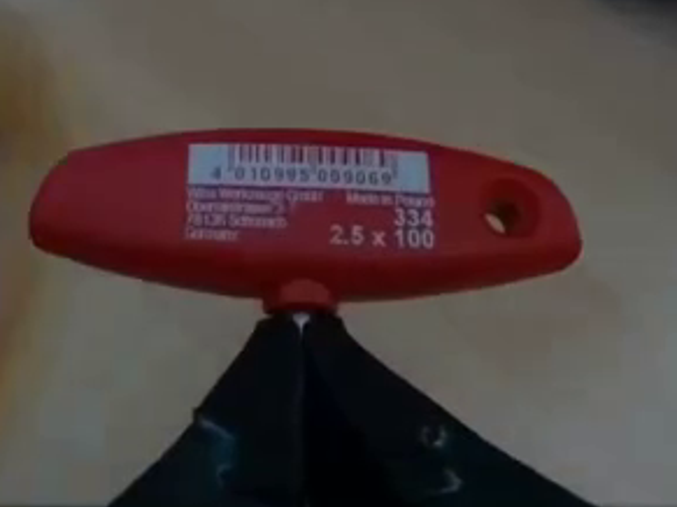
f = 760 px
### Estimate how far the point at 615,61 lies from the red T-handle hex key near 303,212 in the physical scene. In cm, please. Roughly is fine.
18cm

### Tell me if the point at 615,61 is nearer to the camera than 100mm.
No

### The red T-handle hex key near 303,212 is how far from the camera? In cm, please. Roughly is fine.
11cm

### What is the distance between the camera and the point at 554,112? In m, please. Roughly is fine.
0.24m

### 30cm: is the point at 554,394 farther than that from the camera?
No

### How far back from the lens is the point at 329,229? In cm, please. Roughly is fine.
11cm

